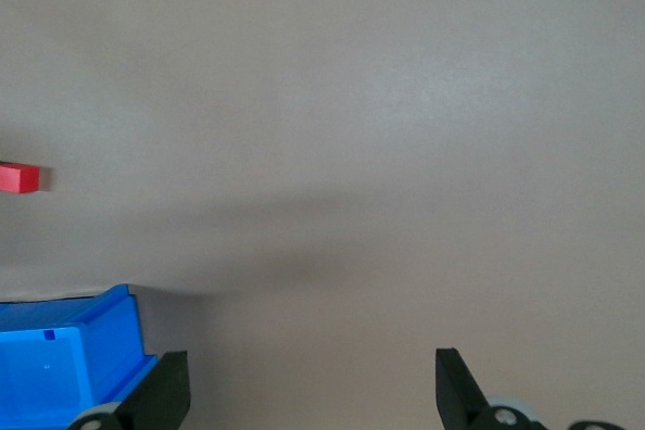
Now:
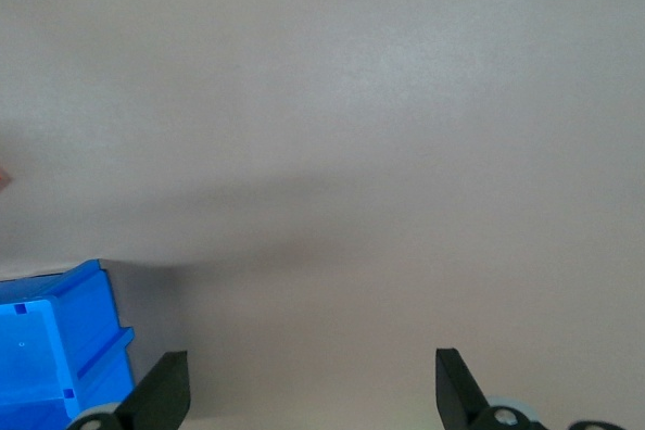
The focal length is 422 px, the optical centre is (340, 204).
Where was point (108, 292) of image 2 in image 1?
[134, 318]
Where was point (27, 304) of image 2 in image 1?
[56, 331]
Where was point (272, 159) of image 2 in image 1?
[306, 189]
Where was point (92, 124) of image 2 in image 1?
[130, 149]
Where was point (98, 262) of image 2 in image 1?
[127, 287]
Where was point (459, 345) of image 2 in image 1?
[495, 393]
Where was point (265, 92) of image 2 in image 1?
[303, 123]
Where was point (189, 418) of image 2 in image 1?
out of view
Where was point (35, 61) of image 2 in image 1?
[80, 87]
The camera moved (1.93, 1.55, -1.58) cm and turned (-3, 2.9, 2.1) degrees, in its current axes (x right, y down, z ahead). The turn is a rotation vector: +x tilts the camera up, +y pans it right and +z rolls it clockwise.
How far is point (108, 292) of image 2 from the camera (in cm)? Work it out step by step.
Same point in image 1: (134, 318)
Lens distortion: small
Without the rotation = (134, 318) rotated by (3, -2.9, -2.1) degrees = (114, 305)
Disparity in y = 305 - 292 = 13 px
Pixels from centre = 305 - 204 = 101 px
Depth = (focal length · move down - pixels from centre · move ahead) / disparity = (422 · 1.55 - 101 · (-1.58)) / 13 = (654.1 - (-159.58)) / 13 = 813.68 / 13 = 62.6 cm
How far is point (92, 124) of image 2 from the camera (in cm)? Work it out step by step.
Same point in image 1: (130, 149)
Lens distortion: small
Without the rotation = (130, 149) rotated by (3, -2.9, -2.1) degrees = (98, 133)
Disparity in y = 133 - 124 = 9 px, too small to triangulate
Estimated depth ≈ 58.8 cm
